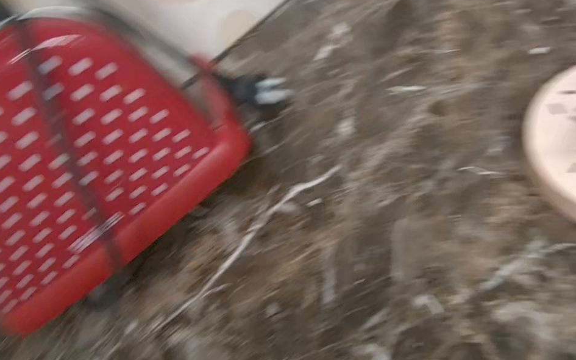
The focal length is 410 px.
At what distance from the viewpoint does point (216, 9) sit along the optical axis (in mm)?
476

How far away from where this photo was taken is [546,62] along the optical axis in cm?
28.7

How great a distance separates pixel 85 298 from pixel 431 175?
33.5cm

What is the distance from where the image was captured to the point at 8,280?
0.364m

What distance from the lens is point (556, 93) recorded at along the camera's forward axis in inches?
9.72

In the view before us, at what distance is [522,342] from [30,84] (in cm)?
33.4

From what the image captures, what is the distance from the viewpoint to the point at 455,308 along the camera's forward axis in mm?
255

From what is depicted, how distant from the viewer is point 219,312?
33.8cm

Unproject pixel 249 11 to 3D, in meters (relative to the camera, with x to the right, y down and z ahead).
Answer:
(-0.043, -0.189, 0.491)

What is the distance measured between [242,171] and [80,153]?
0.131 m

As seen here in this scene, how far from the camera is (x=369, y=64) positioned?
14.40 inches

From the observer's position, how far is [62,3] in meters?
0.286

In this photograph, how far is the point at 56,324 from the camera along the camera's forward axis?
419 millimetres

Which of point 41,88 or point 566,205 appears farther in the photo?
point 41,88

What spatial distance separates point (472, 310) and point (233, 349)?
6.89 inches

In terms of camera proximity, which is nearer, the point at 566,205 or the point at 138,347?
the point at 566,205

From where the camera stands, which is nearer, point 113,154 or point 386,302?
point 386,302

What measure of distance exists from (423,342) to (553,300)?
81 millimetres

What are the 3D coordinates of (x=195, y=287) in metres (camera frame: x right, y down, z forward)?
(-0.075, 0.084, 0.359)

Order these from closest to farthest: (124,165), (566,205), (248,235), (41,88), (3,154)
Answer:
(566,205) < (41,88) < (3,154) < (124,165) < (248,235)

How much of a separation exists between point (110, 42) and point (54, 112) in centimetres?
5.7

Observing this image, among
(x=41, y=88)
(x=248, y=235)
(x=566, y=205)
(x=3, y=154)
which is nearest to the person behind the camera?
(x=566, y=205)

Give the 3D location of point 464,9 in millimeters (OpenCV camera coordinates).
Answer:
(156, -140, 341)
